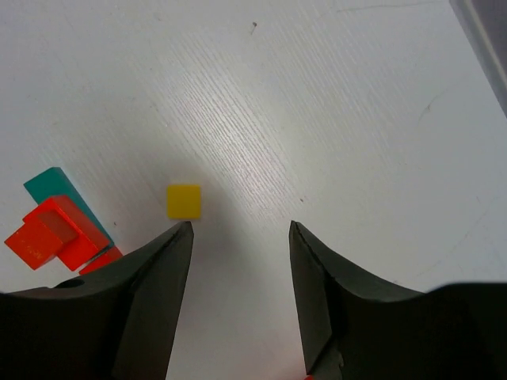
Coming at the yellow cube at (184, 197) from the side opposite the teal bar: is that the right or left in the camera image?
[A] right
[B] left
A
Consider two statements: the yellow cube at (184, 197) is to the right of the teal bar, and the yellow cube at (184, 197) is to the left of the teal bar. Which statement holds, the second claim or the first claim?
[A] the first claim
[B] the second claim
A
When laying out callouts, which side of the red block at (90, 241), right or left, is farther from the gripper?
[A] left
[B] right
A
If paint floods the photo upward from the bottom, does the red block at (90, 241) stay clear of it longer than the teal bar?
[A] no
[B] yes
A
